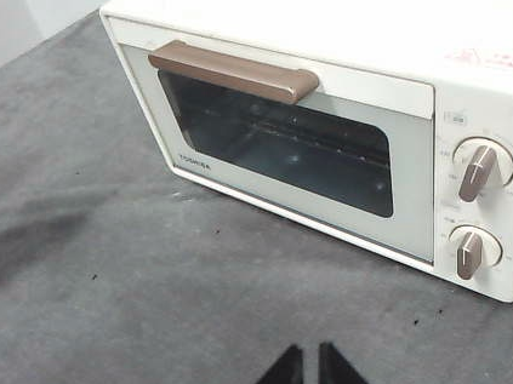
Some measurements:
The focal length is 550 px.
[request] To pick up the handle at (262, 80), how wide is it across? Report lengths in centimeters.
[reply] 2.3 centimeters wide.
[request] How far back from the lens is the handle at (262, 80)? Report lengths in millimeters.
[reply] The depth is 355 millimeters.
